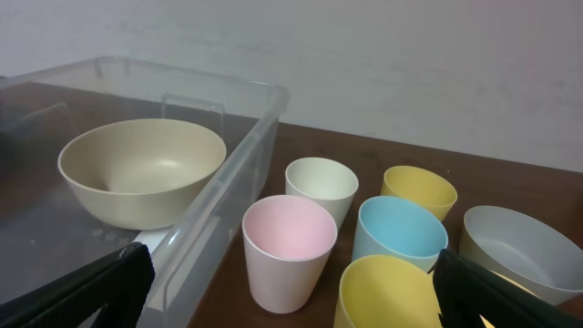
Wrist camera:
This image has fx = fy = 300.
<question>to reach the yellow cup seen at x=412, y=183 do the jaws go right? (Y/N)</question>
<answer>Y</answer>
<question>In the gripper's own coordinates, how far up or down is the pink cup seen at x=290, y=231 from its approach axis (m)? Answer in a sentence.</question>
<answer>You'd move 0.107 meters down.</answer>
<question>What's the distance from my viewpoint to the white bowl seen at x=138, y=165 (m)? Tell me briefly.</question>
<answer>Around 0.377 meters.</answer>
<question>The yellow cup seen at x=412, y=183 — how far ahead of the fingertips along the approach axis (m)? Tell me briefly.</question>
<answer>Around 0.239 meters forward.</answer>
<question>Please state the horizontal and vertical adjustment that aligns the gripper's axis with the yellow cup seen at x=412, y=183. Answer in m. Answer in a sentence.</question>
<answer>Move 0.145 meters right and 0.097 meters down.</answer>
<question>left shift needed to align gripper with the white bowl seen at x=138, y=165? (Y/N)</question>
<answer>Y</answer>
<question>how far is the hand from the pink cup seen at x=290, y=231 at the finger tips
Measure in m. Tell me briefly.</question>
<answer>0.191 meters in a straight line.</answer>
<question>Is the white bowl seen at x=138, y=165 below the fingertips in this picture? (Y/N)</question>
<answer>N.</answer>
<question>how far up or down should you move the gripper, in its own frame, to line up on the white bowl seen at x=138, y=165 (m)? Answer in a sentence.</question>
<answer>Move the gripper 0.088 meters down.</answer>
